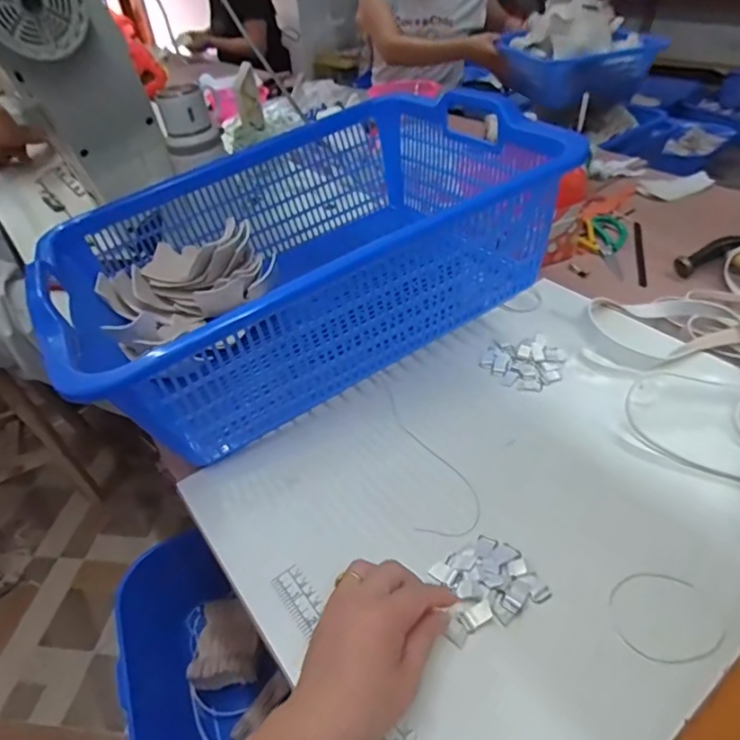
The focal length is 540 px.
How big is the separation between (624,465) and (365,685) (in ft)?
1.03

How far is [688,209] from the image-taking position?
1.01 meters

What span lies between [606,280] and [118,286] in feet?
2.37

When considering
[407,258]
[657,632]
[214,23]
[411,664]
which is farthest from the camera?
[214,23]

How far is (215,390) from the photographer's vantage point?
0.47 meters

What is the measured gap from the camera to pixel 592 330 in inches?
24.97

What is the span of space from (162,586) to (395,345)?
2.870ft

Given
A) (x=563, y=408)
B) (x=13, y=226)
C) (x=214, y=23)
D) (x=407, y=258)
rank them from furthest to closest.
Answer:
1. (x=214, y=23)
2. (x=13, y=226)
3. (x=563, y=408)
4. (x=407, y=258)

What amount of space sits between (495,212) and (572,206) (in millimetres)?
419

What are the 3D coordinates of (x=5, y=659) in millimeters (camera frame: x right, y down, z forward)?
(-765, 608, 1134)

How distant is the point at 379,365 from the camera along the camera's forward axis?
558 mm

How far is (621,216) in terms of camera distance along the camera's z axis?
100.6cm

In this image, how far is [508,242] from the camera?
543mm

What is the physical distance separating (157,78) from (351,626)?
1.73 m

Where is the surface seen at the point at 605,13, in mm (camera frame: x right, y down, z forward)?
(566, -857, 1296)

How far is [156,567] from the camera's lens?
112.4 centimetres

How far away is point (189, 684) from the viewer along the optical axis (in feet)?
3.42

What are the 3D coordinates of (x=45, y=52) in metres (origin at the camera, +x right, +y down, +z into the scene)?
(-0.381, -0.372, 0.633)

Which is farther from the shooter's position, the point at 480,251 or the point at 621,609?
the point at 480,251

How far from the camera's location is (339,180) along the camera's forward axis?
0.80 metres

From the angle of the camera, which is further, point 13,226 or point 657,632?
point 13,226

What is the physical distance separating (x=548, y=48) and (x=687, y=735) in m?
1.39

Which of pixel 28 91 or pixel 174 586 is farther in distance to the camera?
pixel 174 586
